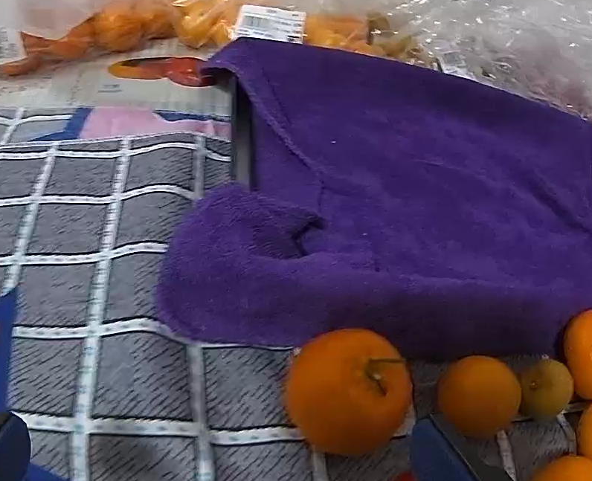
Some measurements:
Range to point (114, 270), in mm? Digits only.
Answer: 178
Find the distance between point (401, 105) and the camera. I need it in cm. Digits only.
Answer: 31.7
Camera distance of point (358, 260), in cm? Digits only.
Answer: 20.0
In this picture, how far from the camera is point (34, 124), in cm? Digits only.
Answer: 24.2
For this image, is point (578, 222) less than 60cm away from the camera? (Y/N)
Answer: Y.
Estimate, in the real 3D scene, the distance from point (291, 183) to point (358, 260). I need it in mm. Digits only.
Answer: 58
